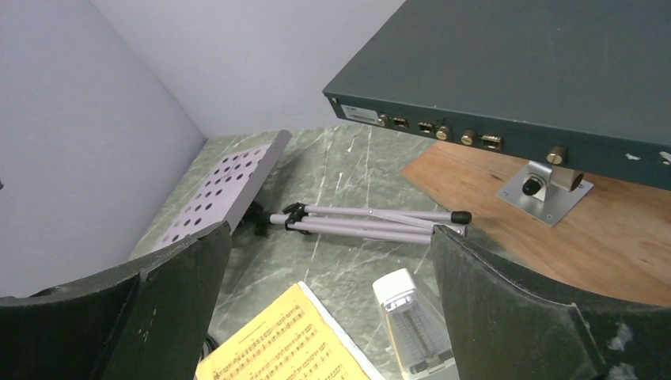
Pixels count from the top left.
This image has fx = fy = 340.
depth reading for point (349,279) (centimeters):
57.7
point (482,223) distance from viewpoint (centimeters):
54.3
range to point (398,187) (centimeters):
66.5
